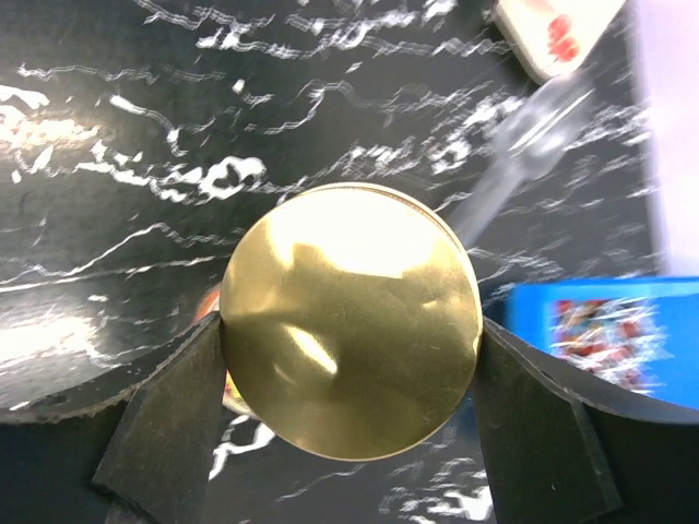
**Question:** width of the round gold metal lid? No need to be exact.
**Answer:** 8 centimeters

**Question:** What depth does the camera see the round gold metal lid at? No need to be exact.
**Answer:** 12 centimeters

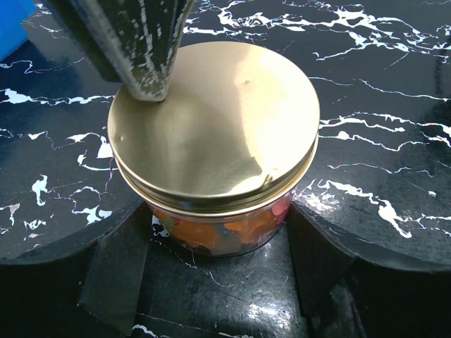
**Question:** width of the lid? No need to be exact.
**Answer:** 8 centimeters

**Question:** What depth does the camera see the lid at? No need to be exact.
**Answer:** 10 centimeters

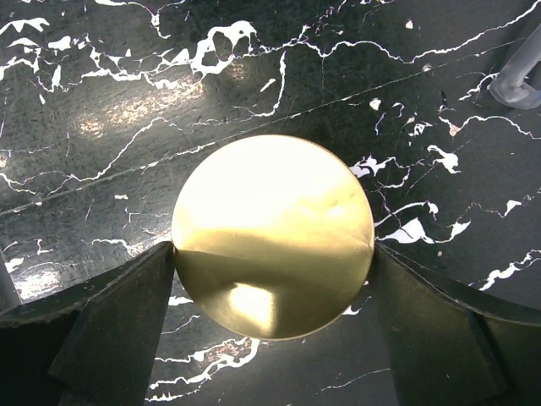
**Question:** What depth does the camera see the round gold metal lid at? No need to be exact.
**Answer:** 13 centimeters

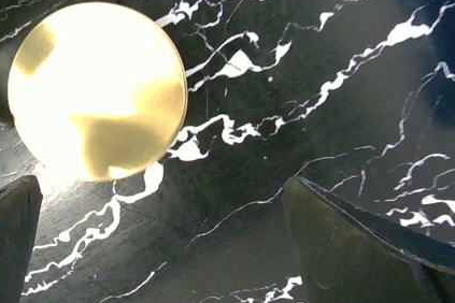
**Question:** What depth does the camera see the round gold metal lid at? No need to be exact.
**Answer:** 19 centimeters

